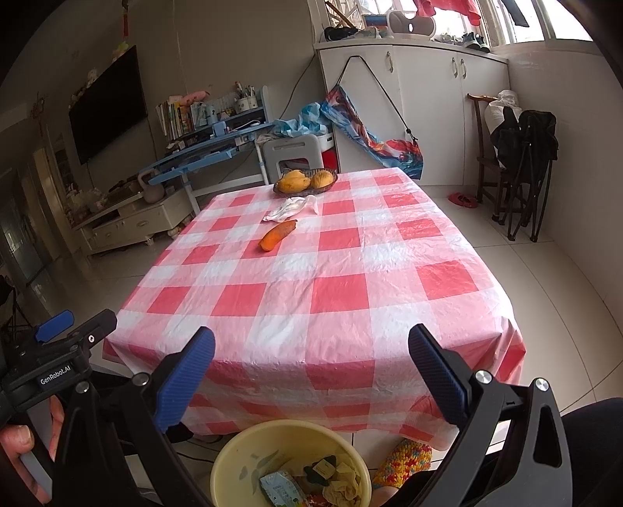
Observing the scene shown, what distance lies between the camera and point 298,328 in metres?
0.209

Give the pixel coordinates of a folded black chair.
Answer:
[522, 164]

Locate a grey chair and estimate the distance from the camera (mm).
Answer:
(292, 152), 1201 mm

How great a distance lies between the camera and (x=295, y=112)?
1.299 m

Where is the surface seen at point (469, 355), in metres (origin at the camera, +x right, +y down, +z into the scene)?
(0.141, 0.083, 0.168)

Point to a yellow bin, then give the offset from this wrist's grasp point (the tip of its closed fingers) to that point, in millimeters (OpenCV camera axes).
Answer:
(234,449), offset (-113, 233, 125)

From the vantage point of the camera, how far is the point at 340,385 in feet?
0.643

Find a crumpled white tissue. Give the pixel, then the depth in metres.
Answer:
[292, 207], 0.423 metres

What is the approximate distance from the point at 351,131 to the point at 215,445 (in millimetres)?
1395

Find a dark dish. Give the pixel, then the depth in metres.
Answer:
(327, 187), 0.475 metres

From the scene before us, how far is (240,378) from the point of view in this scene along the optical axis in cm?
20.0

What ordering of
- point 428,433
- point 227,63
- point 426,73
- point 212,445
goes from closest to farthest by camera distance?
1. point 428,433
2. point 212,445
3. point 426,73
4. point 227,63

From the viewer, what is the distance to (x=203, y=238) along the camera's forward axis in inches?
16.21

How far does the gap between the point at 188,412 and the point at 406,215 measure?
0.479 metres

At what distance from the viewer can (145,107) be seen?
47.76 inches

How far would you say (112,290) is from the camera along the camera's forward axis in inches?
46.63

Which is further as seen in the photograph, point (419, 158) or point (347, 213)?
point (419, 158)

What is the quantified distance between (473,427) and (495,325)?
163 millimetres

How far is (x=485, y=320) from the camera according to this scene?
0.535 ft

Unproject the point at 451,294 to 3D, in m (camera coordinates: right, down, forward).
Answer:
(0.133, 0.031, 0.199)

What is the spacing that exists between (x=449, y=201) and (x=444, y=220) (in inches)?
47.51

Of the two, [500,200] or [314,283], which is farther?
[500,200]
